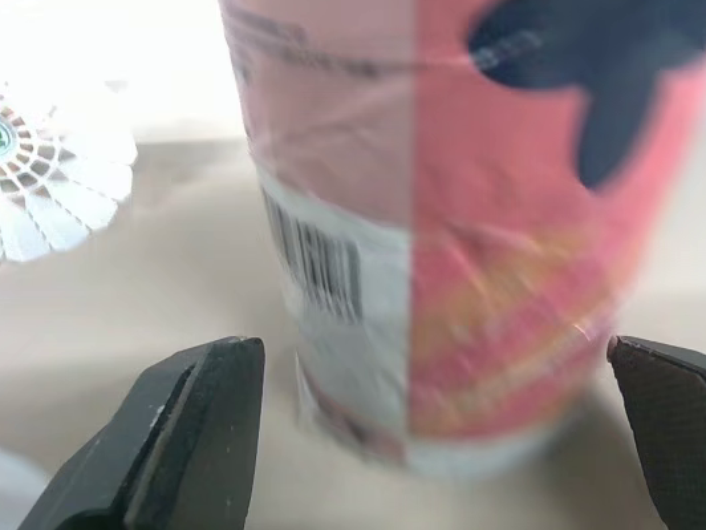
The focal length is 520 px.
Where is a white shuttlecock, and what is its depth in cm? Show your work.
Pixel: (45, 150)
Endpoints: (47, 81), (47, 253)
Span in the image = 253 - 81 = 172 px
Real span ≈ 5.1 cm
Distance = focal length * real span / span in the image = 520 * 5.1 / 172 = 15.4 cm
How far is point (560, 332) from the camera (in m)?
0.075
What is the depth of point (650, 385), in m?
0.084
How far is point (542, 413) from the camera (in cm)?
8.9
